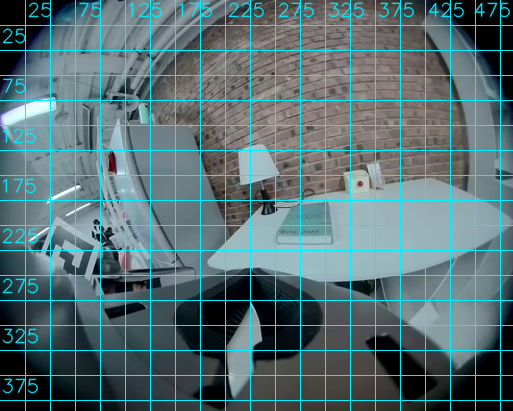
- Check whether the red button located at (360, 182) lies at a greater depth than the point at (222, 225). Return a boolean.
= False
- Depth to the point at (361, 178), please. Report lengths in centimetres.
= 47.0
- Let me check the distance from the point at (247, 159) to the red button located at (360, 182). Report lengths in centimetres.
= 56.0
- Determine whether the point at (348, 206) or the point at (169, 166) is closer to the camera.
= point at (348, 206)
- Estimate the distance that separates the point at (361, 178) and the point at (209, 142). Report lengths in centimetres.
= 100.7
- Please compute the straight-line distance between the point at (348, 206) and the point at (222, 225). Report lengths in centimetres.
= 85.1
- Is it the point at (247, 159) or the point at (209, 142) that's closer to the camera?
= point at (247, 159)
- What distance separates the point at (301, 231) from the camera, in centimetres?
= 33.5
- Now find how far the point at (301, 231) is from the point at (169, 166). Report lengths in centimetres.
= 75.6
